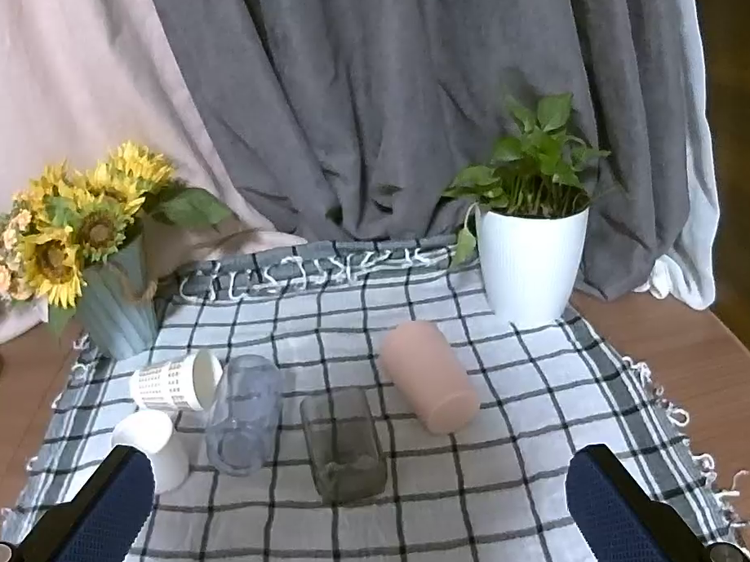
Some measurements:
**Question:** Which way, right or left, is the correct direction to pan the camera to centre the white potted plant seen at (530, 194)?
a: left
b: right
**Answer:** b

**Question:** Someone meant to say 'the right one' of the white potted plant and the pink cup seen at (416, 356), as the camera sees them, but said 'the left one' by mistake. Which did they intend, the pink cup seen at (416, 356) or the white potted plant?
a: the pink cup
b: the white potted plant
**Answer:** b

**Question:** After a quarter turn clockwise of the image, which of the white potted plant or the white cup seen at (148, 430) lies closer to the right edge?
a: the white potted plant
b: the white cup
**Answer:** a

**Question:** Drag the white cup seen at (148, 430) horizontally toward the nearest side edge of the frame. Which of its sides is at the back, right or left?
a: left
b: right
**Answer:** b

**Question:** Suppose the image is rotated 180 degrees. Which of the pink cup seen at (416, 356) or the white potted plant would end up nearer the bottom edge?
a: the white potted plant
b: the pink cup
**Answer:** a

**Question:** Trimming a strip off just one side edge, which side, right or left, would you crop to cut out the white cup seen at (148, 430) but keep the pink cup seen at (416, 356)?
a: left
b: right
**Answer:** a

